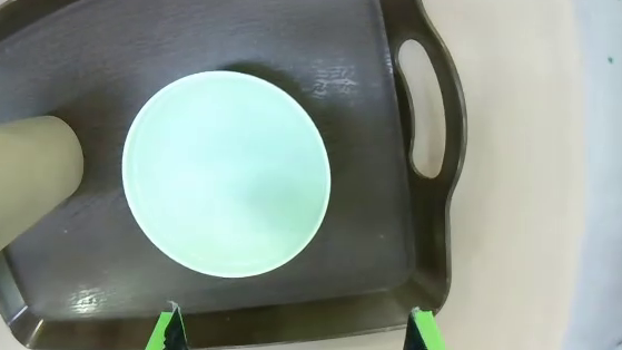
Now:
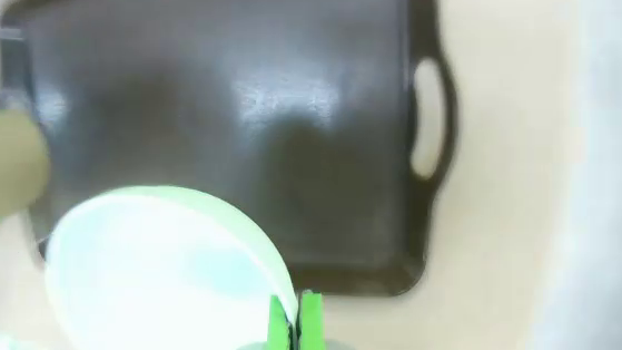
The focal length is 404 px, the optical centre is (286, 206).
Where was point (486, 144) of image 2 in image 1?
[493, 124]
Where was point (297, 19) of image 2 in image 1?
[252, 17]
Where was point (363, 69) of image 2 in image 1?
[340, 63]
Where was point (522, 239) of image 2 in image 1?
[546, 221]
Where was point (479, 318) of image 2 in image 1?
[510, 314]
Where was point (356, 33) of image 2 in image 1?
[325, 22]
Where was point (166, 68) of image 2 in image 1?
[111, 102]
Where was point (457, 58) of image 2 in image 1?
[446, 31]
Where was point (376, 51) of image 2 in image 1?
[352, 39]
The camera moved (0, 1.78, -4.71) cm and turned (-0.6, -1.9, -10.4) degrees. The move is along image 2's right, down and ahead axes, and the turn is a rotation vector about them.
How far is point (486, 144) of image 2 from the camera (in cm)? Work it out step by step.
Same point in image 1: (493, 124)
Lens distortion: too large to triangulate
Estimated depth ≈ 29.1 cm
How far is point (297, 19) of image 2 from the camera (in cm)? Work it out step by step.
Same point in image 1: (252, 17)
Lens distortion: too large to triangulate
Estimated depth ≈ 28.0 cm
